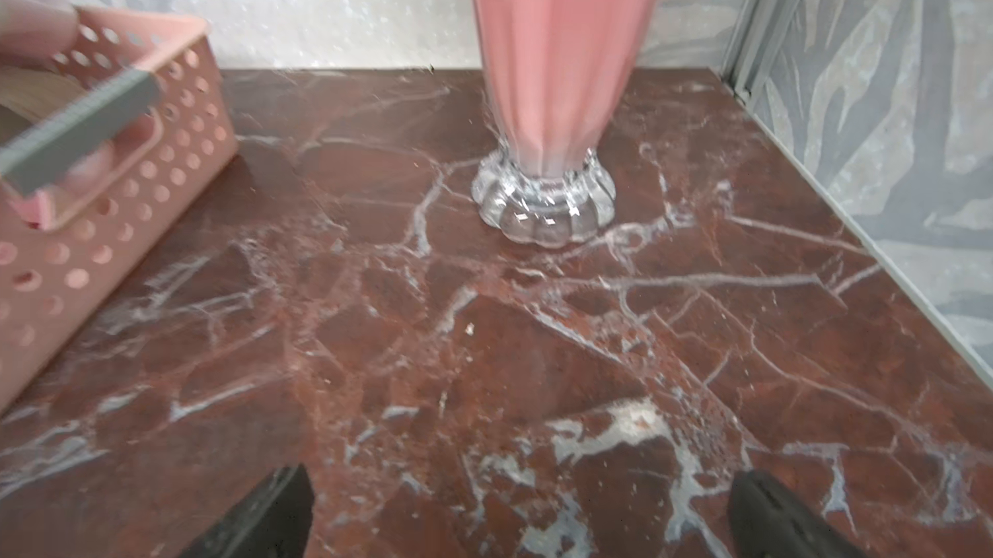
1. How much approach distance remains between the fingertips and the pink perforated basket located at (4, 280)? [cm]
The pink perforated basket located at (4, 280) is 8.2 cm ahead.
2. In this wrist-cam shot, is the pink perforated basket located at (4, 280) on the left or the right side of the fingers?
From what I can see, left.
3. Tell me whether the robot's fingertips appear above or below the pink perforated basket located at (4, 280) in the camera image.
The robot's fingertips appear below the pink perforated basket located at (4, 280) in the camera image.
